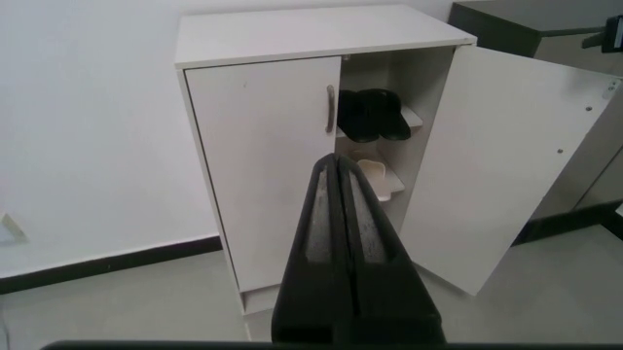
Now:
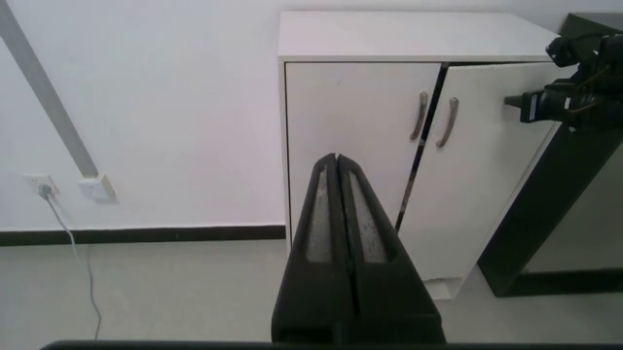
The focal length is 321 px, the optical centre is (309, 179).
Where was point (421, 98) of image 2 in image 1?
[328, 92]
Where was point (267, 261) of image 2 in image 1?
[212, 275]
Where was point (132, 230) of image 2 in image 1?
[54, 269]
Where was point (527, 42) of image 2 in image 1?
[418, 30]
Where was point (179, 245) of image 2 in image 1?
[113, 275]
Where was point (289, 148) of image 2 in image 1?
[205, 156]
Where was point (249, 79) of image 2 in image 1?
[160, 89]
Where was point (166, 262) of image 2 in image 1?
[100, 296]
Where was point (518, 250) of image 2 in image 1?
hidden
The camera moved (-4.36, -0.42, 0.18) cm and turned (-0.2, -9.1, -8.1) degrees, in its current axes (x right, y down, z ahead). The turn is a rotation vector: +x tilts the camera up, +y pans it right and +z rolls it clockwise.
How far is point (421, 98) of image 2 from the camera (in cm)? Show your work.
In image 1: (328, 92)
Lens distortion: small
Corrected for the turn = (328, 92) rotated by (0.2, 9.1, 8.1) degrees = (393, 96)
Shift in x = 393 − 421 = -28 px
Pixels from centre = 393 − 309 = 84 px
Depth = (focal length × move right − pixels from centre × move ahead) ÷ shift = (321 × (-4.36) − 84 × 0.18) ÷ (-28) = (-1399.56 − 15.12) ÷ (-28) = -1414.68 ÷ (-28) = 50.5 cm
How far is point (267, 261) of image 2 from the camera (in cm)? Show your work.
In image 1: (212, 275)
Lens distortion: small
Corrected for the turn = (212, 275) rotated by (0.2, 9.1, 8.1) degrees = (254, 260)
Shift in x = 254 − 267 = -13 px
Pixels from centre = 254 − 309 = -55 px
Depth = (focal length × move right − pixels from centre × move ahead) ÷ shift = (321 × (-4.36) − (-55) × 0.18) ÷ (-13) = (-1399.56 − (-9.9)) ÷ (-13) = -1389.66 ÷ (-13) = 106.9 cm
